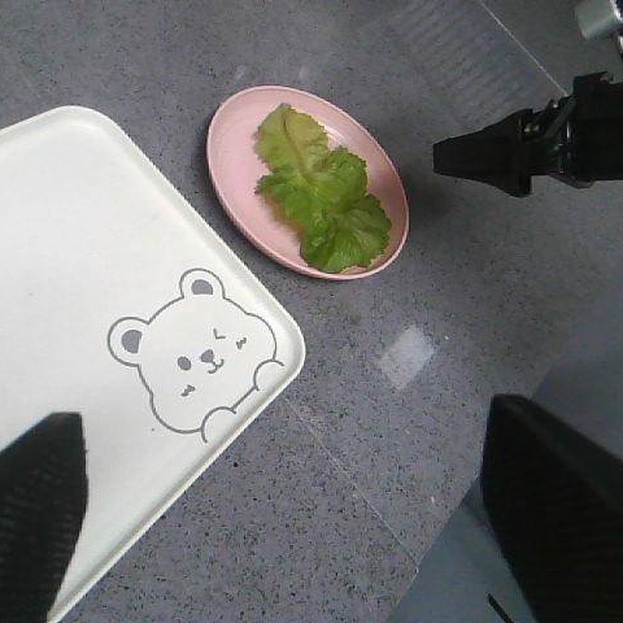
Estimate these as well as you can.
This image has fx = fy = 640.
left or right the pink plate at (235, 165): left
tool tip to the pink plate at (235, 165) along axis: 0.441 meters
